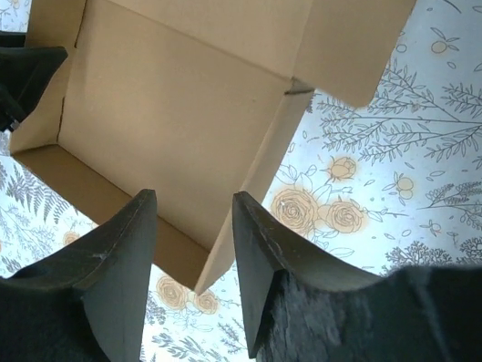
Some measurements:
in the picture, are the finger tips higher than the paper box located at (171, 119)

No.

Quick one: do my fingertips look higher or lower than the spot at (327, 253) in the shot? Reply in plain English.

In the shot, the fingertips appear higher than the spot at (327, 253).

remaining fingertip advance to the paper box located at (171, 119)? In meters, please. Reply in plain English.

0.17m more.

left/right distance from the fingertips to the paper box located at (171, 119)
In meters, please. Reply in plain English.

Probably 0.02m left.

